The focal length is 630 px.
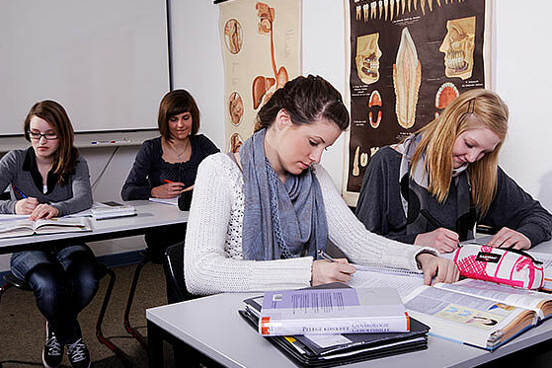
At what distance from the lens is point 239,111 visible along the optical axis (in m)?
3.96

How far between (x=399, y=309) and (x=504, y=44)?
161cm

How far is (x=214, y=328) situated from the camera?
1281 mm

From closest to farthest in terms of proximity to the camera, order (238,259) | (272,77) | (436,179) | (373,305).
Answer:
(373,305) → (238,259) → (436,179) → (272,77)

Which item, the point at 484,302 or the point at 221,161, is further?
the point at 221,161

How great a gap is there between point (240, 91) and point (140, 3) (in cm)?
106

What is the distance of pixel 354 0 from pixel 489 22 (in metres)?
0.79

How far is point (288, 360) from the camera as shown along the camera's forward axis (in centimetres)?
110

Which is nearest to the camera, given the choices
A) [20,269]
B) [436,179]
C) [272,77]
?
[436,179]

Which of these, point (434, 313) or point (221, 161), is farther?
point (221, 161)

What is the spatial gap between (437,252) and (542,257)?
348 mm

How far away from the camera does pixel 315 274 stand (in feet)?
4.93

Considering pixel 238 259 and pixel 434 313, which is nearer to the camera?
pixel 434 313

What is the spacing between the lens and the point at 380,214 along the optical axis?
2240mm

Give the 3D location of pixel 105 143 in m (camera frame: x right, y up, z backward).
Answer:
(-1.11, 0.26, -4.12)

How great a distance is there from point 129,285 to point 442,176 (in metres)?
2.43

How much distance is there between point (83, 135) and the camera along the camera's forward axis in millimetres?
4181

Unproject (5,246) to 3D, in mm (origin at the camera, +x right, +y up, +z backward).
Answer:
(-948, -218, -2220)

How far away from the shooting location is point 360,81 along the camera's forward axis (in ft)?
10.1

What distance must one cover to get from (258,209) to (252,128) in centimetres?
218

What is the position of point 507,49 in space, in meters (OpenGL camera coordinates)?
(0.88, 0.51, -2.43)

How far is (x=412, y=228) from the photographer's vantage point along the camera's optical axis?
2194mm

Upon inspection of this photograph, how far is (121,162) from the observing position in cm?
442
